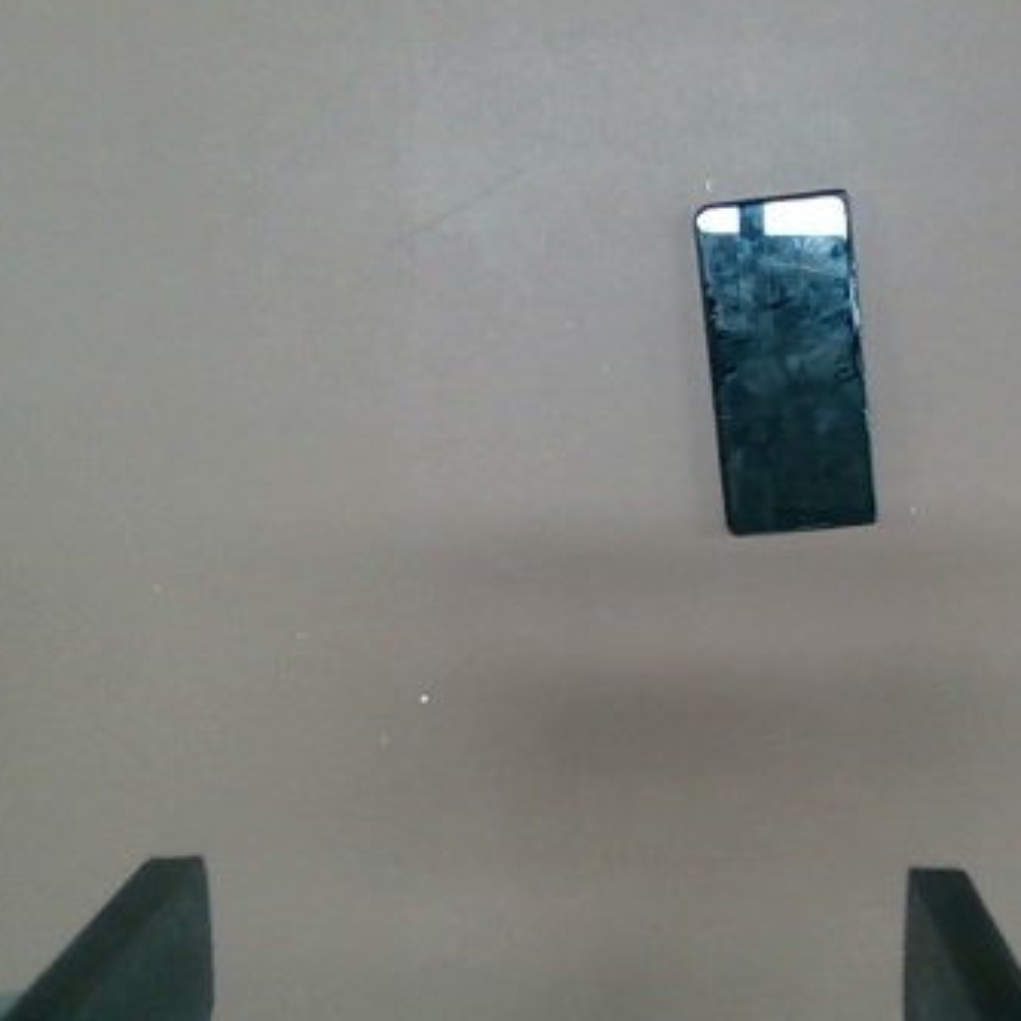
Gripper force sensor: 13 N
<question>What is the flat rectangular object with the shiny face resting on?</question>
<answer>The phone-like object is lying on a plain, flat surface.</answer>
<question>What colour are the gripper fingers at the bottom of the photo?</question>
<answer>Dark grey, nearly black.</answer>
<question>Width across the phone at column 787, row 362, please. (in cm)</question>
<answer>7.3cm</answer>
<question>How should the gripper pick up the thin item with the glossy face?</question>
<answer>Gently, by its long side edges.</answer>
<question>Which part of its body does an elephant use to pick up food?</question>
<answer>An elephant picks up food with its trunk.</answer>
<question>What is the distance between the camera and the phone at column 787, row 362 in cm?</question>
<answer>55.4cm</answer>
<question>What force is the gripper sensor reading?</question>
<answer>13 N</answer>
